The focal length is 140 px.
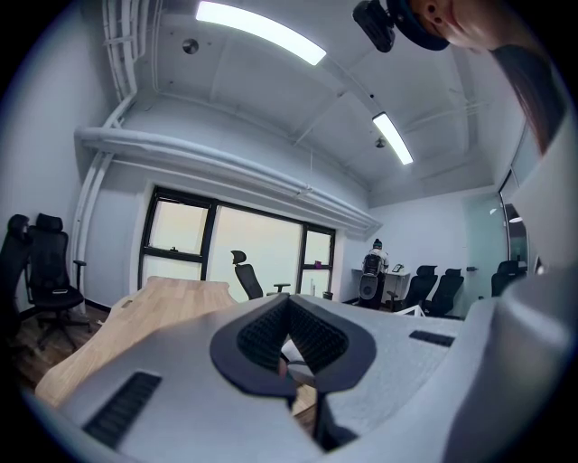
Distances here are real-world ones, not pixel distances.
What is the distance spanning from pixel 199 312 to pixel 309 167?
8.727ft

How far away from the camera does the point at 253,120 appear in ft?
6.259

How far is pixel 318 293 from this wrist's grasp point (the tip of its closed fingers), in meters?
3.228

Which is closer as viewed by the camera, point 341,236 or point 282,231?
point 282,231

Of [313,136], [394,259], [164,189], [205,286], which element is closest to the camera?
[205,286]

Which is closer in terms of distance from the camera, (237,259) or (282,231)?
(237,259)

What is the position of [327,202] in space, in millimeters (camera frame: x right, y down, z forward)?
(650, -449, 2149)

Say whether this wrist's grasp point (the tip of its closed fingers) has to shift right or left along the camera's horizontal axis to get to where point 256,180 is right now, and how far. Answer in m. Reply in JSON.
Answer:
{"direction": "left", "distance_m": 0.413}

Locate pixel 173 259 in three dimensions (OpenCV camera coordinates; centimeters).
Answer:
(-164.3, 42.8, 160.6)

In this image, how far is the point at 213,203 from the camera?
6.301 ft

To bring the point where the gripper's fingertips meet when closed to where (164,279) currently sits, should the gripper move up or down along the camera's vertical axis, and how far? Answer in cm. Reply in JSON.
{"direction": "down", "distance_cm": 41.9}

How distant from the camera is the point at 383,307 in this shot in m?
2.610

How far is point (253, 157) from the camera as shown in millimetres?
1895

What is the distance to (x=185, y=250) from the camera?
68.01 inches

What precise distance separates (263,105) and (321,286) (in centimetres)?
380.8

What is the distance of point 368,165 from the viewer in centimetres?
291.6

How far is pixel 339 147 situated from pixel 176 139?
2.848m

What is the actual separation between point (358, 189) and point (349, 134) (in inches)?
62.78

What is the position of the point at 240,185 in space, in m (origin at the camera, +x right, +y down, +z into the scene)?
(-0.687, -0.640, 1.881)

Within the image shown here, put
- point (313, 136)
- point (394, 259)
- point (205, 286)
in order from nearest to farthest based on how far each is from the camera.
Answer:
1. point (205, 286)
2. point (313, 136)
3. point (394, 259)

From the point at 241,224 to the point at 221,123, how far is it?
1658 mm

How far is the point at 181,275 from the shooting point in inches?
64.99

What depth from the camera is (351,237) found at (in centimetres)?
320.7

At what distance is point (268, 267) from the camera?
7.825ft

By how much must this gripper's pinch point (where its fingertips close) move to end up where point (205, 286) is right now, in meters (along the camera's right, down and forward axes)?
(-0.779, 0.480, 0.999)

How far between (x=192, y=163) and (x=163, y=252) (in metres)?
1.303
